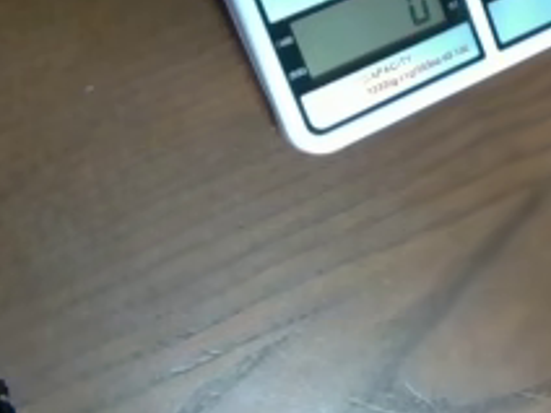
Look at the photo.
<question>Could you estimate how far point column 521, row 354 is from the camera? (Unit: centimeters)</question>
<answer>30.4cm</answer>
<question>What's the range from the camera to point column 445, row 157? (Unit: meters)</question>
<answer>0.294m</answer>
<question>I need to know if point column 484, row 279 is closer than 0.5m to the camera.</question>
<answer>yep</answer>
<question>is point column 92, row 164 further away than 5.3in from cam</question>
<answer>yep</answer>
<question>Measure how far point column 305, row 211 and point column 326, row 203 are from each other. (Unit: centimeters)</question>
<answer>0.7cm</answer>
